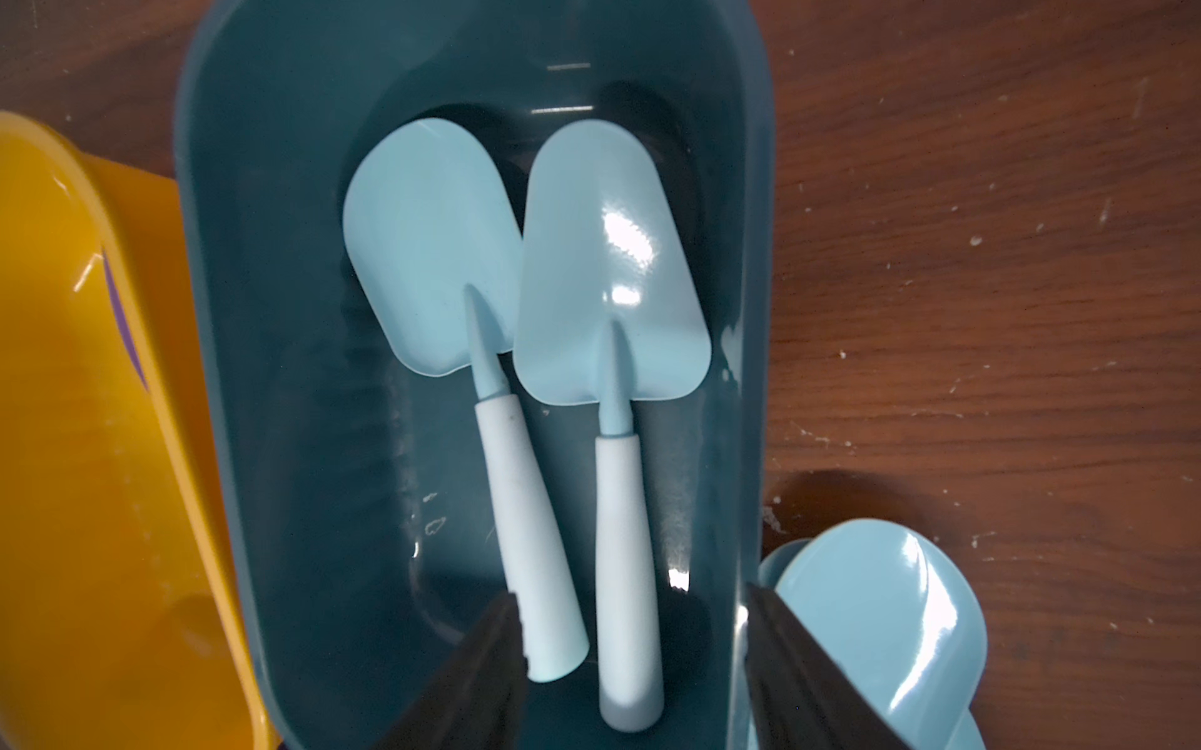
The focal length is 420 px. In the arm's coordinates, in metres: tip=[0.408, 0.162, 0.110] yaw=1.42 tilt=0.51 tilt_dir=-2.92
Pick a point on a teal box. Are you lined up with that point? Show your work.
Teal box: at (214, 326)
Going straight down, the gripper lands at: (658, 510)
Offset right in the image ≈ -0.134 m
Offset up in the image ≈ 0.065 m
Image right, in the arm's axes = (cos(yaw), sin(yaw)) = (cos(1.42), sin(1.42)) = (0.150, 0.989)
Image up, in the arm's axes = (-sin(yaw), cos(yaw)) = (-0.989, 0.150)
Move = offset right × image right + offset up × image up = -0.134 × (0.150, 0.989) + 0.065 × (-0.989, 0.150) = (-0.084, -0.123) m
New position = tip + move = (0.408, 0.162) + (-0.084, -0.123) = (0.324, 0.039) m
Distance to move = √((-0.084)² + (-0.123)²) = 0.149 m
Lined up (within 0.02 m)? 0.149 ≥ 0.02, so no
